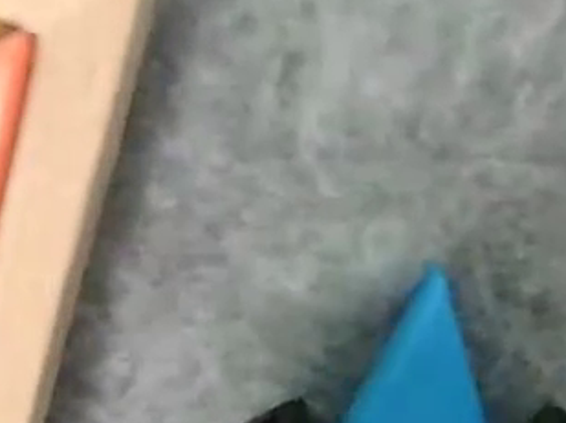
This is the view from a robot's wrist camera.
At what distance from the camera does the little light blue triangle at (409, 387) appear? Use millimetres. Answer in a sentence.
The little light blue triangle at (409, 387) lies at roughly 105 mm from the camera.

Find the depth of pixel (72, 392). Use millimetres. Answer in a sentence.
Pixel (72, 392) appears at a camera distance of 117 mm.

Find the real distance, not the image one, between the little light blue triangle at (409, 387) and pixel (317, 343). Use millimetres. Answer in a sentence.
From the little light blue triangle at (409, 387) to pixel (317, 343) it is 15 mm.

